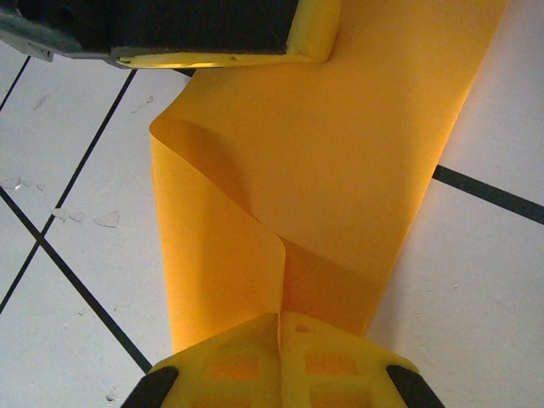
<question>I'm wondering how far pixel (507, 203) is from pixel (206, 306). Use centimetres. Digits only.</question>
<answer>9</answer>
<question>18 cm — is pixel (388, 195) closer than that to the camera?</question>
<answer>yes</answer>
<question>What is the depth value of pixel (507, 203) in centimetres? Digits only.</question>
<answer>8</answer>
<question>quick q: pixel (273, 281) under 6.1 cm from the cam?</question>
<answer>no</answer>
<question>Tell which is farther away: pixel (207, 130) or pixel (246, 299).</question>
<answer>pixel (207, 130)</answer>
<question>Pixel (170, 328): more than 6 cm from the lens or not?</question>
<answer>yes</answer>
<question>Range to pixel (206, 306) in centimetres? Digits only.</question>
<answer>11</answer>
